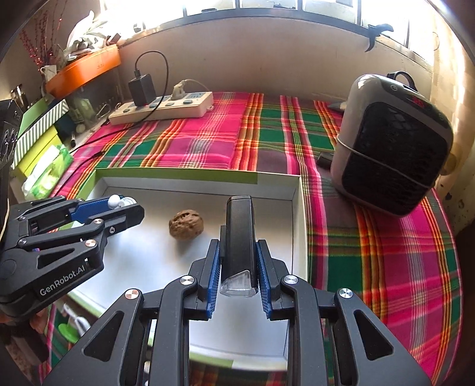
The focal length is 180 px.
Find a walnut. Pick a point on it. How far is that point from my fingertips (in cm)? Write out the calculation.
Where the fingertips would meet: at (237, 249), depth ≈ 12.9 cm
Walnut: at (185, 225), depth ≈ 13.9 cm
Ahead = object depth - fingertip depth = 13.9 - 12.9 = 1.0 cm
Right of the fingertips ≈ -4.1 cm
Down from the fingertips ≈ -1.6 cm
Distance = √(ahead² + right² + down²) = √(1.0² + (-4.1)² + (-1.6)²) = 4.5 cm
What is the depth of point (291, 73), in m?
0.331
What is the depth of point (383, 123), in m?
0.098
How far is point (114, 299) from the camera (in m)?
0.121
